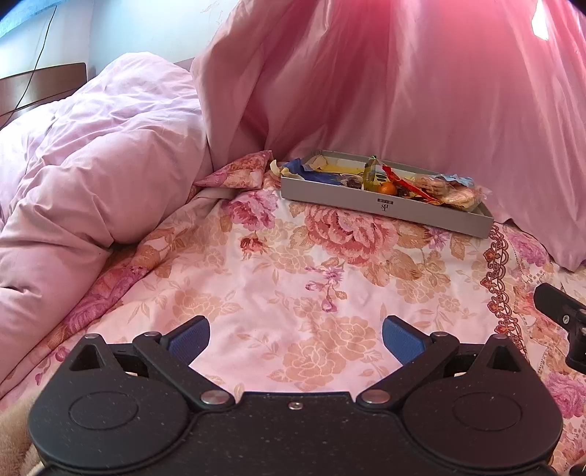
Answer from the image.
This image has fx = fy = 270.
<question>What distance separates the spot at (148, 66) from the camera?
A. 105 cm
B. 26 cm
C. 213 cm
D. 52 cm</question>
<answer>D</answer>
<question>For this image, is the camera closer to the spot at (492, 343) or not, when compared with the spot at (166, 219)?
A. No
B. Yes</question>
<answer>B</answer>
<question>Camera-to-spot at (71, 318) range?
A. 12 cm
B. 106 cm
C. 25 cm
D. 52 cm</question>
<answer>C</answer>
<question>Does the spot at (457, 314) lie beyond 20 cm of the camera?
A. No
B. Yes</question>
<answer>B</answer>
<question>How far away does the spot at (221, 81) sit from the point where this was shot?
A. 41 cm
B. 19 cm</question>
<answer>A</answer>
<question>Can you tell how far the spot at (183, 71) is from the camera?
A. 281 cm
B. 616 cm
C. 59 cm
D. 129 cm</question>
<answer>C</answer>
